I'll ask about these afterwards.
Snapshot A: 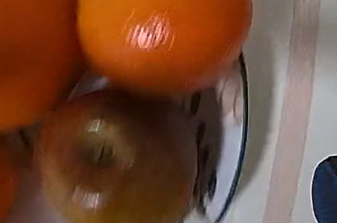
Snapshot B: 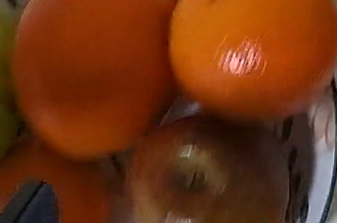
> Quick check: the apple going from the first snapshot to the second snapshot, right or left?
Right.
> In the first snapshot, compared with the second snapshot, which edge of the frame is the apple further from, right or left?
Right.
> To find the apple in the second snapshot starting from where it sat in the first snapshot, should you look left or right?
Right.
